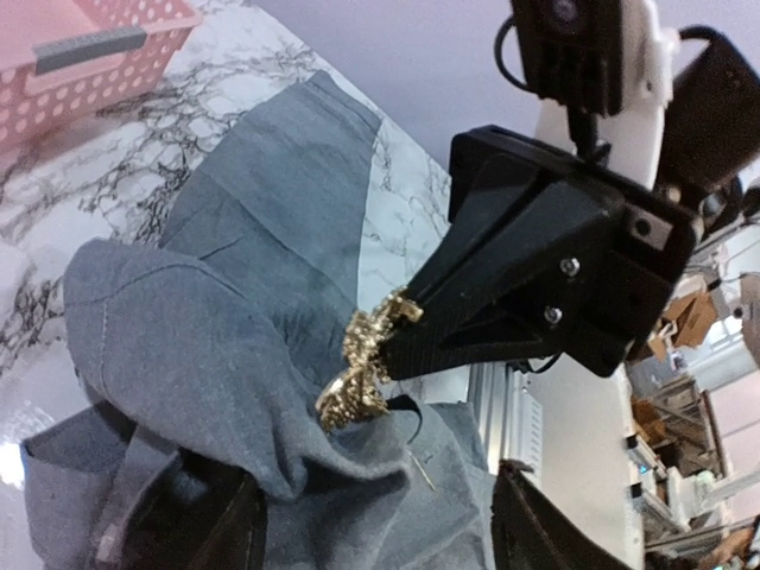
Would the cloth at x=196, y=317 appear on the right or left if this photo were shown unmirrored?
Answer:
Left
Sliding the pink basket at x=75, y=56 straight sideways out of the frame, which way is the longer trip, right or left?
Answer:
Right
